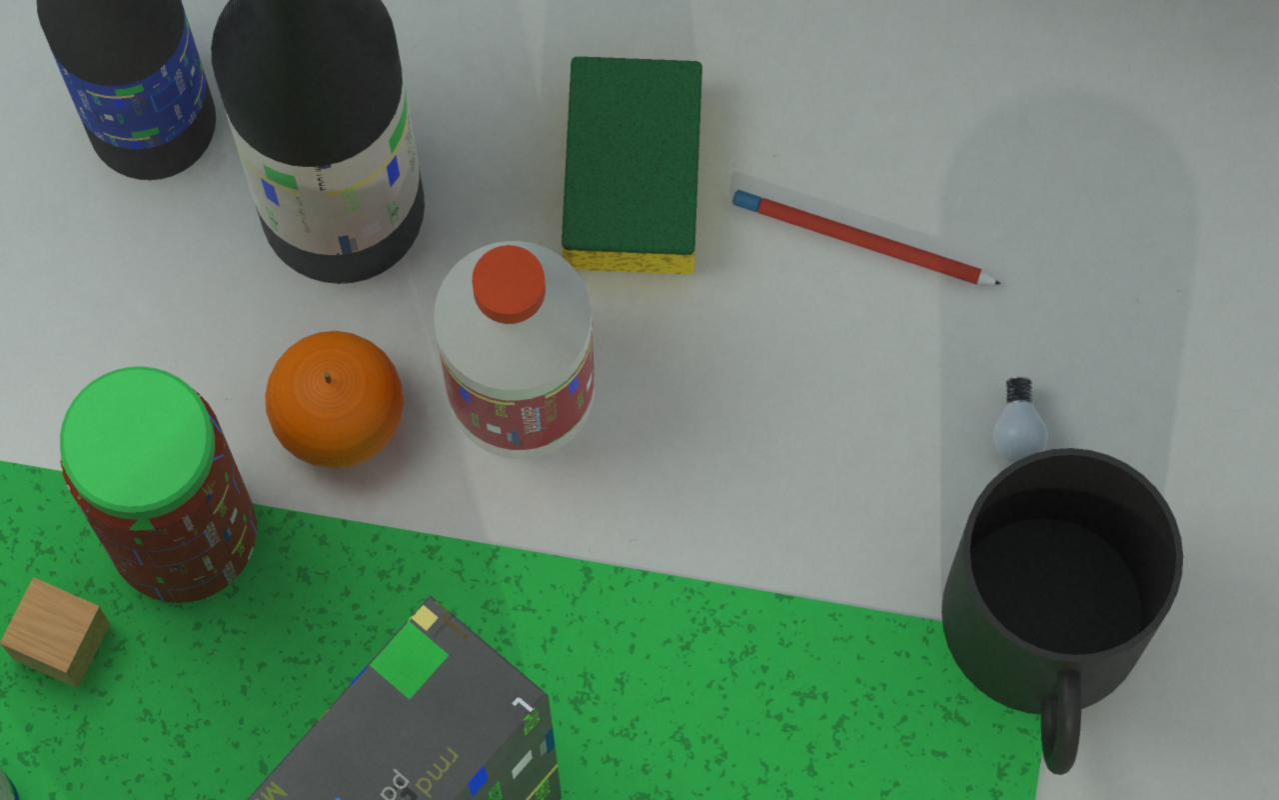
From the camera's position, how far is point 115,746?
1511mm

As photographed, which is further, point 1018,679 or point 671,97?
point 671,97

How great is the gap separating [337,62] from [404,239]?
199mm

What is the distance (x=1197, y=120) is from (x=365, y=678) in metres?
0.52

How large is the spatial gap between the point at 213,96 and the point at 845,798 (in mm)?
438

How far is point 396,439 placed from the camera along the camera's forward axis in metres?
1.55

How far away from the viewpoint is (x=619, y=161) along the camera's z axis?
155.6 centimetres

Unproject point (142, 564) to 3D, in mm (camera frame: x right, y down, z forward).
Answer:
(-211, 70, 1460)

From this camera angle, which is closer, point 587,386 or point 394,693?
point 394,693

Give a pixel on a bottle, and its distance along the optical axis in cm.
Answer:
[516, 348], 143.5 cm

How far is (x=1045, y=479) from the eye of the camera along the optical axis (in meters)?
1.47

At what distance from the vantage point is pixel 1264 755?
4.955 ft

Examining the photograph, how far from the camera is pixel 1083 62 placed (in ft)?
5.27

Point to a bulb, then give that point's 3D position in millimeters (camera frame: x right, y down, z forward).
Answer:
(1019, 423), at (169, 10, 1530)

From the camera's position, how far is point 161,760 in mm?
1509

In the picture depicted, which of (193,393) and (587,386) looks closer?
(193,393)

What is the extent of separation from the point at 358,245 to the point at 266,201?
0.05 m

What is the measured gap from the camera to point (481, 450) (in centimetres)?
155.1

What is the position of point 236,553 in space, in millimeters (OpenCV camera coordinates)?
(-176, 67, 1501)
